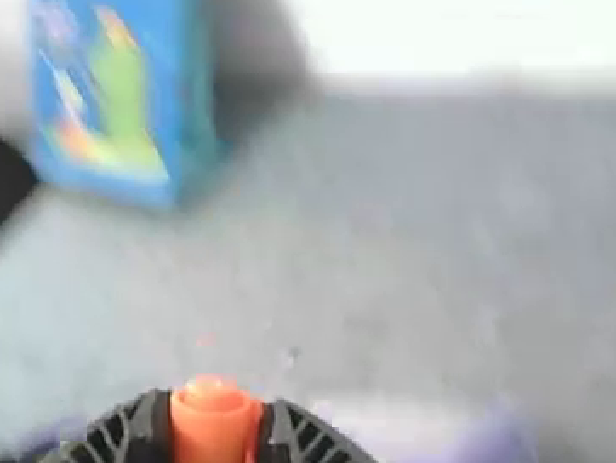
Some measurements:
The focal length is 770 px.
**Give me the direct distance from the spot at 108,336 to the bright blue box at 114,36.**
Approx. 24 centimeters

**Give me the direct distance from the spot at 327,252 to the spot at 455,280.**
Approx. 10 centimeters

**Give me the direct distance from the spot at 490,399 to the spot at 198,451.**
Approx. 29 centimeters

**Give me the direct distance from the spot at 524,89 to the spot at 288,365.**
Approx. 26 centimeters

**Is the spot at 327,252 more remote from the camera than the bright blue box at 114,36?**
No

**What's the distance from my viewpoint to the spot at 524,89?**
Approx. 55 centimeters

